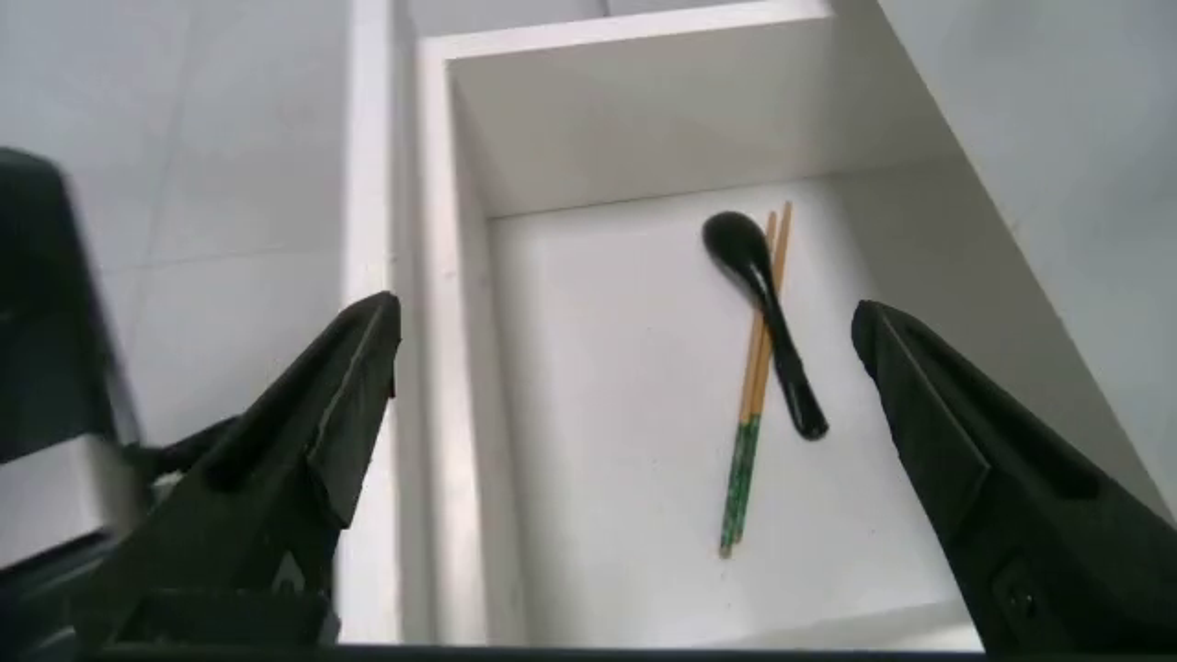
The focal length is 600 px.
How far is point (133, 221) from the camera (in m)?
0.944
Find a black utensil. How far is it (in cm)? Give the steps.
Pixel: (732, 238)
Opposite edges: (722, 214), (827, 426)
Apparent span = √((827 - 722)² + (426 - 214)²) = 237 px
Actual span ≈ 15.4 cm
Depth = focal length · actual span / apparent span = 600 · 15.4 / 237 = 39.0 cm
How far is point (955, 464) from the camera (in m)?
0.091
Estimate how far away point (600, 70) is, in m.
0.333
